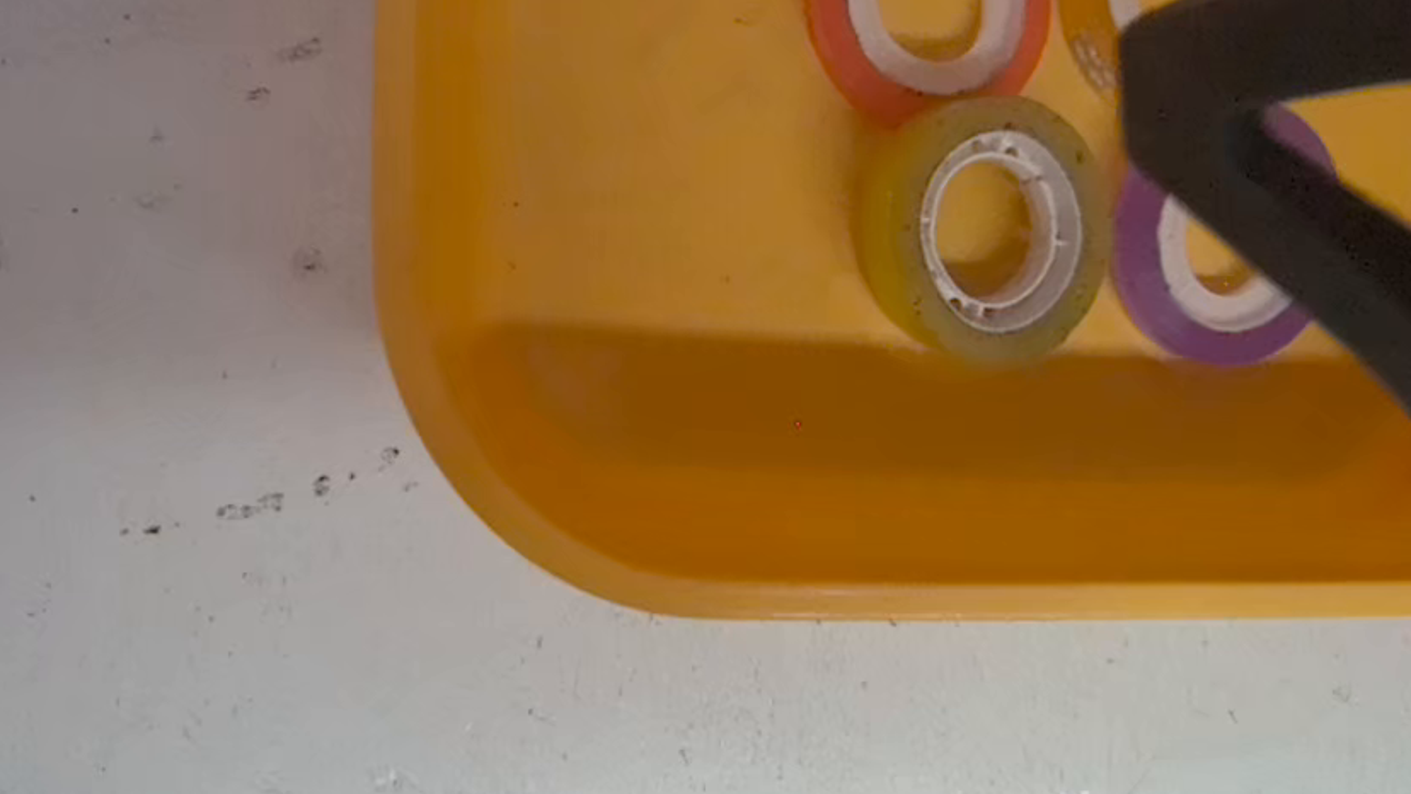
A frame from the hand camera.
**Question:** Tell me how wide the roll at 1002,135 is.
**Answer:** 4.7 cm

